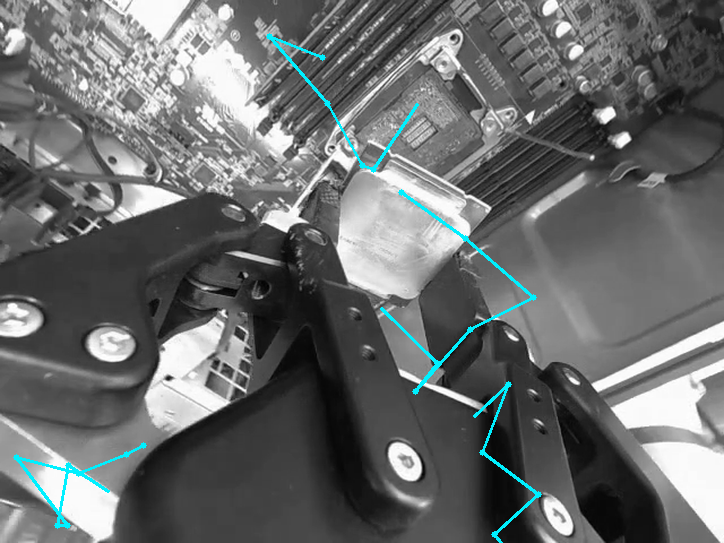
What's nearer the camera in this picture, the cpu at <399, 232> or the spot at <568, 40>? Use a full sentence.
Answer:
Of the spot at <568, 40> and the cpu at <399, 232>, the one nearer the lens is the cpu at <399, 232>.
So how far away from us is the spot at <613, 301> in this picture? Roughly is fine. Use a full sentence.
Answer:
The camera sees the spot at <613, 301> at a depth of 22cm.
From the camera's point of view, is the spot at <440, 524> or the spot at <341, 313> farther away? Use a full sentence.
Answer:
When the spot at <341, 313> and the spot at <440, 524> are compared by camera distance, the farther is the spot at <341, 313>.
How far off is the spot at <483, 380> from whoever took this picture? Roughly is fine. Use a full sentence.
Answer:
In this image, the depth of the spot at <483, 380> is roughly 10cm.
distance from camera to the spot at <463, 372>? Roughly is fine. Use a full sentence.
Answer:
Looking through the camera, the spot at <463, 372> is about 12cm away.
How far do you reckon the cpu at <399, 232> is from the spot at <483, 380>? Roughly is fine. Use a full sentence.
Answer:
Measured point to point, the cpu at <399, 232> and the spot at <483, 380> are 6cm apart.
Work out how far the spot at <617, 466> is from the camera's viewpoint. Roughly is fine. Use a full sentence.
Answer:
Along the camera's viewing axis, the spot at <617, 466> is 9cm out.
